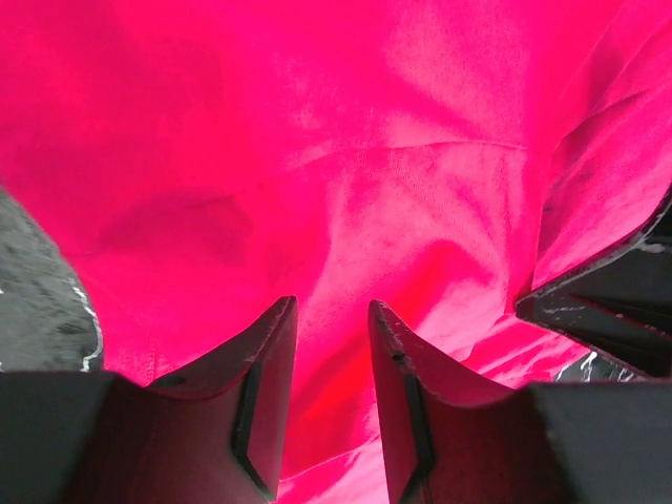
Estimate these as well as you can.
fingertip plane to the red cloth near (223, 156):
1.2 inches
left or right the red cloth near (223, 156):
left
